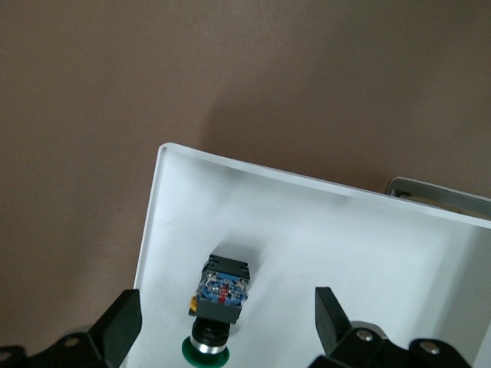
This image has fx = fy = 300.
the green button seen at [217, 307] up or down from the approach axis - down
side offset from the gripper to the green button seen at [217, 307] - left by 11 millimetres
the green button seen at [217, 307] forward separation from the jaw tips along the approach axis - 53 millimetres
